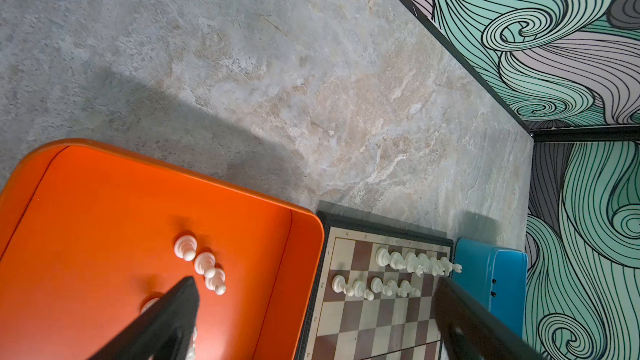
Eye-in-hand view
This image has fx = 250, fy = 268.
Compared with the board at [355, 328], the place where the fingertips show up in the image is higher.
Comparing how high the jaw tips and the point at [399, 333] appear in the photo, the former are higher.
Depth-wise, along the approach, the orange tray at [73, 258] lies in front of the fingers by 5.3 centimeters.
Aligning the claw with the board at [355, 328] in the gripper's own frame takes 4.8 centimeters right and 21.5 centimeters down.
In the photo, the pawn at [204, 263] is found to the left of the gripper.
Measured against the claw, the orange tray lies left.
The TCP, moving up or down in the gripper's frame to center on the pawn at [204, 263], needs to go 7.6 centimeters down.
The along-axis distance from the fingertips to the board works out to 10.5 centimeters.
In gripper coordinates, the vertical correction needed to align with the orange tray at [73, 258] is 4.4 centimeters down.
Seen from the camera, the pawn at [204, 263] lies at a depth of 19.4 centimeters.
